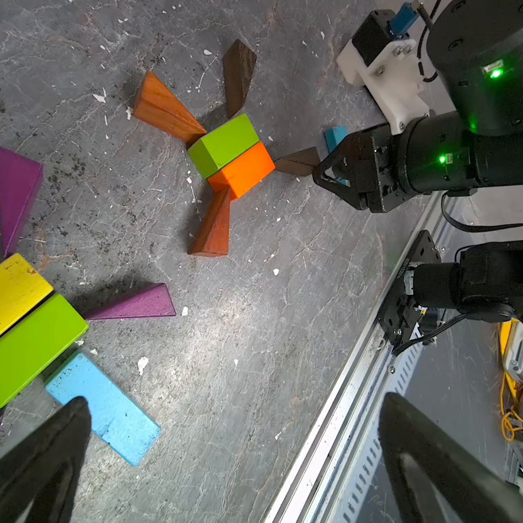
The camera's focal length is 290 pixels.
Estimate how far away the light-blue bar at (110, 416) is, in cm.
20.7
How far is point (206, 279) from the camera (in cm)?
27.3
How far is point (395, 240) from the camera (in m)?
0.46
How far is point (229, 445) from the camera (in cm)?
26.9
